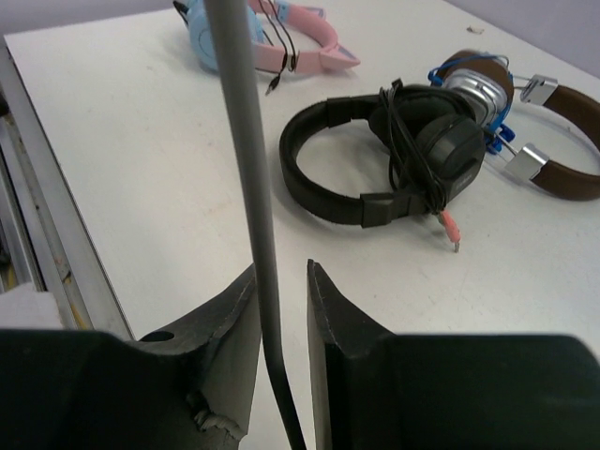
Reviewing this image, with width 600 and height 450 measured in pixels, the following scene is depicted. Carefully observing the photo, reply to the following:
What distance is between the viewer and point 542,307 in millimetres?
286

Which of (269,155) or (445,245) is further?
(269,155)

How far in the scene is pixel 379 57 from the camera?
51.9cm

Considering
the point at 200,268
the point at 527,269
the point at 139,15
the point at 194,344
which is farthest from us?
the point at 139,15

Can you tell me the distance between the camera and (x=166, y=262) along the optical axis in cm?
28.3

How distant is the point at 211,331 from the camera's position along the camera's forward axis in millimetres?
80

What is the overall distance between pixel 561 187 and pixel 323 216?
0.793 ft

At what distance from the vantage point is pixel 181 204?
12.62 inches

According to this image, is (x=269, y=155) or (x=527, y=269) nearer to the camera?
(x=527, y=269)

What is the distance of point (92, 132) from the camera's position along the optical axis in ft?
1.215

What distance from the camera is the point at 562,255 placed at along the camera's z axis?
32.1 cm

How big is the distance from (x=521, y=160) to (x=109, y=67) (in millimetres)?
479

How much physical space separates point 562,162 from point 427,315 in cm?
27.4

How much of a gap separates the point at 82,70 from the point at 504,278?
1.671 ft

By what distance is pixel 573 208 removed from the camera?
0.360 metres

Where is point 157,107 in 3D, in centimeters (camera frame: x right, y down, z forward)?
(-15.9, -13.6, 40.5)

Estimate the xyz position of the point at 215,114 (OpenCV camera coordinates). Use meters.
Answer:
(-0.094, -0.128, 0.404)
